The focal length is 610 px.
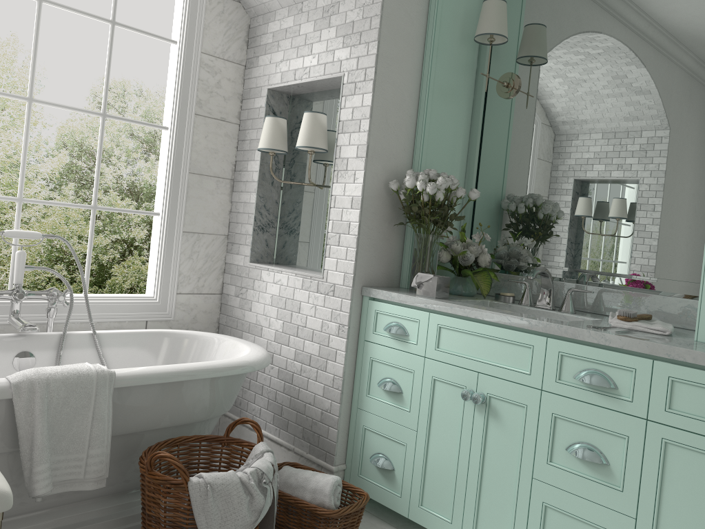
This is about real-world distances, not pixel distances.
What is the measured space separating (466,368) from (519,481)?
49 centimetres

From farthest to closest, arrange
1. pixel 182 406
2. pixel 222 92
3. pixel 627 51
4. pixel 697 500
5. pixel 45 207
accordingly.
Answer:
pixel 45 207
pixel 222 92
pixel 627 51
pixel 182 406
pixel 697 500

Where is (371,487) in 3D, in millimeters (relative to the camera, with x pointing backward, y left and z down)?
(-3096, -93, 1112)

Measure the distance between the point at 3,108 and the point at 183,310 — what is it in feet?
17.6

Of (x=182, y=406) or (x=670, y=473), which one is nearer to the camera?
(x=670, y=473)

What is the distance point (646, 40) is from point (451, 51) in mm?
1004

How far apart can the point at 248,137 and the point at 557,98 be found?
6.18 ft

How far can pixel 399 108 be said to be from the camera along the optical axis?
10.6 ft

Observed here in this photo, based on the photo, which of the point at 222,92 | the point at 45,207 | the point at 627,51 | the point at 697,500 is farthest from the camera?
the point at 45,207

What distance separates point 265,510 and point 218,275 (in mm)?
2010

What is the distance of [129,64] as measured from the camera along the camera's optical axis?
27.8 ft

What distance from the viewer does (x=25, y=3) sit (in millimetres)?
7504

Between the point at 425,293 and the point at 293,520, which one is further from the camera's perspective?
the point at 425,293

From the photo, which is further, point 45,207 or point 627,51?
point 45,207

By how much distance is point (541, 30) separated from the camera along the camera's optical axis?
3296 millimetres

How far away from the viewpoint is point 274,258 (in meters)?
3.93

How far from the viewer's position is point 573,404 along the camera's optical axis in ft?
7.73

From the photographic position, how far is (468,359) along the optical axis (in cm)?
270

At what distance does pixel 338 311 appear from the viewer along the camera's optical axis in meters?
3.21

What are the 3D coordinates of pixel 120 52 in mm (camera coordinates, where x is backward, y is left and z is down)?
(-8374, 3231, -2942)

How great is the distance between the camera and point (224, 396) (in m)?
2.92

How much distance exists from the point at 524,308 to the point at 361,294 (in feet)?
2.70

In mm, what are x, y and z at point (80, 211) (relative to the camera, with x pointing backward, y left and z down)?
(-8268, 3697, -722)
